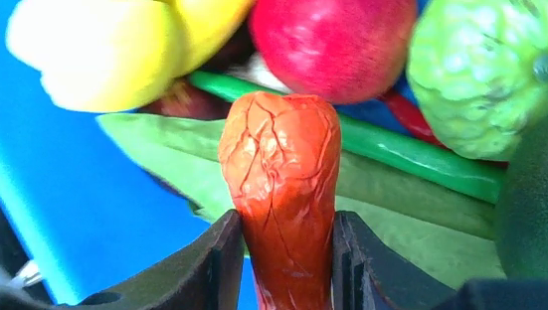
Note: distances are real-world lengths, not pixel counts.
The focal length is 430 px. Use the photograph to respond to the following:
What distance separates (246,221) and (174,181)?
10.3 centimetres

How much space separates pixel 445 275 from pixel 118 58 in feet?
0.514

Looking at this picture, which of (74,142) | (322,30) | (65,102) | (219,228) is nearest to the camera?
(219,228)

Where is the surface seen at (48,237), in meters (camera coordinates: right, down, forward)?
(-0.110, 0.041, 0.219)

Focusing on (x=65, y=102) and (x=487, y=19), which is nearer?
(x=487, y=19)

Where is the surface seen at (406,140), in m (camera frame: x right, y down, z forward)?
(0.060, -0.006, 0.191)

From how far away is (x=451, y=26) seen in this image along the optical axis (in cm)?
14.2

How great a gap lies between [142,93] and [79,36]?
37 millimetres

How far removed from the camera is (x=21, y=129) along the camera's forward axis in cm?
24.1

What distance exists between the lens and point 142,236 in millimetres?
245

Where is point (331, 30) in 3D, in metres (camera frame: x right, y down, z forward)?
(0.023, -0.048, 0.167)

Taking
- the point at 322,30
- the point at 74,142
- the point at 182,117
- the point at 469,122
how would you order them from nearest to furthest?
1. the point at 469,122
2. the point at 322,30
3. the point at 182,117
4. the point at 74,142

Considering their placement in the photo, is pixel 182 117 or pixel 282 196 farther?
pixel 182 117

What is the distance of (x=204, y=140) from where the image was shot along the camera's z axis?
22.1cm

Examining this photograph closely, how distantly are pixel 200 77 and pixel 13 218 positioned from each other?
0.116m

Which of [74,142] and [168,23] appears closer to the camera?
[168,23]

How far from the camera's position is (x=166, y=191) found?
0.888ft

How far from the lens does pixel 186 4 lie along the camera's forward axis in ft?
0.532

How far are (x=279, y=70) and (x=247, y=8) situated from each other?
28 mm

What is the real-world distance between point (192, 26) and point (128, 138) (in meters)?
0.083

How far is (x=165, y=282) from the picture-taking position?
0.084 m

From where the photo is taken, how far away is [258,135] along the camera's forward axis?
0.407ft

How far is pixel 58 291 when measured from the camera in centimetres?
21.4
